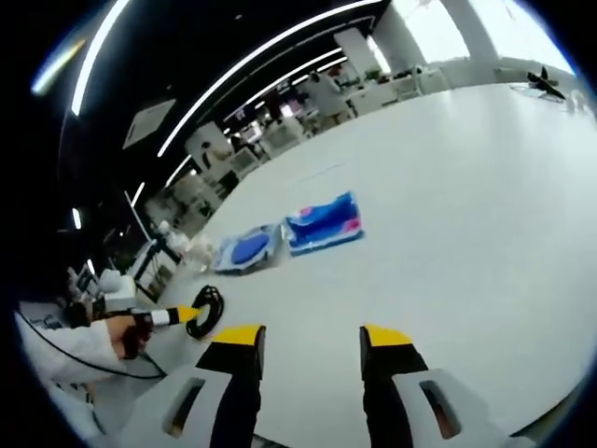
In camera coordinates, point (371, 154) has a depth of 18.0 in.
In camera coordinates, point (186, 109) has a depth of 119.3 in.
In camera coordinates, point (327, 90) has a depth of 84.5 in.
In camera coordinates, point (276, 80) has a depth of 164.7 in.
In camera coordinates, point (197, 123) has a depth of 161.1 in.
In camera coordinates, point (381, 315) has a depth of 6.9 in.
